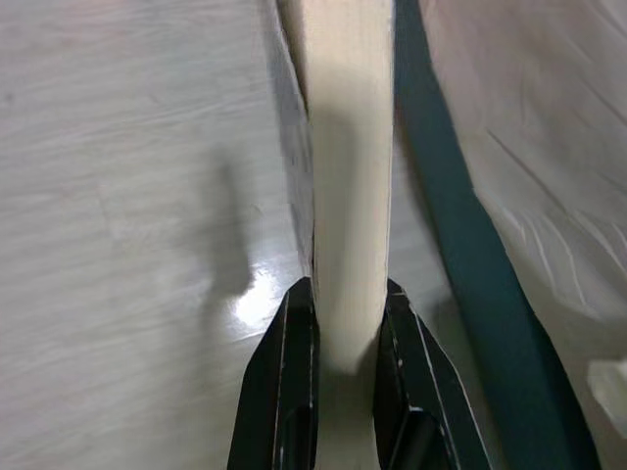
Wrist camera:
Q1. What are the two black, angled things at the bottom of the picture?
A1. They are the fingers of the gripper.

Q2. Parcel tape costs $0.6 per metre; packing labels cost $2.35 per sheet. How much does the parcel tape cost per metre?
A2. $0.6 per metre

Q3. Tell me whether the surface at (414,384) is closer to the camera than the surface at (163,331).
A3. yep

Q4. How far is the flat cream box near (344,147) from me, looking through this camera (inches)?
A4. approximately 2.7 inches

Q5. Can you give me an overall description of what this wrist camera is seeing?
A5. Two black gripper fingers reach in from the bottom, on either side of a long, narrow cream-coloured object. Below is a pale, shiny surface with a bright reflection on it. Along the right side there is a dark teal strip and some wrinkled, pale material.

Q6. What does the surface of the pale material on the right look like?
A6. It is wrinkled, with creases and folds running across it.

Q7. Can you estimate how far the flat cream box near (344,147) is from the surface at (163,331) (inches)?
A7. approximately 23.9 inches

